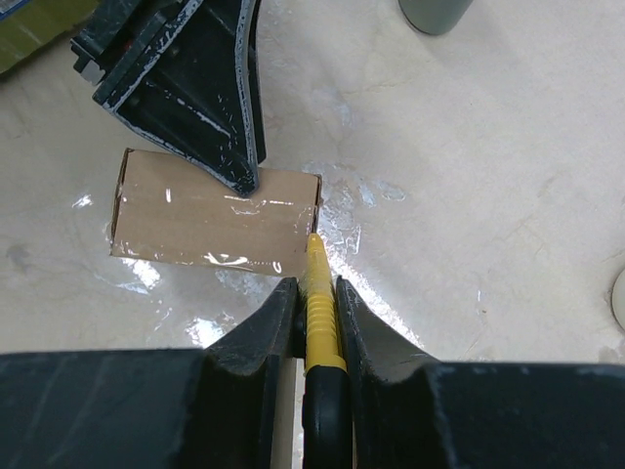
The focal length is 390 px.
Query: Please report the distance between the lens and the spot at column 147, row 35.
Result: 15.0 centimeters
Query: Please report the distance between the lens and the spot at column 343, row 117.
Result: 33.0 centimeters
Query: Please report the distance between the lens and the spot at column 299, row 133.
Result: 32.6 centimeters
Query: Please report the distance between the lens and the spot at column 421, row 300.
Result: 32.5 centimeters
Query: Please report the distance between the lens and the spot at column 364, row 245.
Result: 32.4 centimeters
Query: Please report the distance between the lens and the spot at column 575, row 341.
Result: 33.4 centimeters
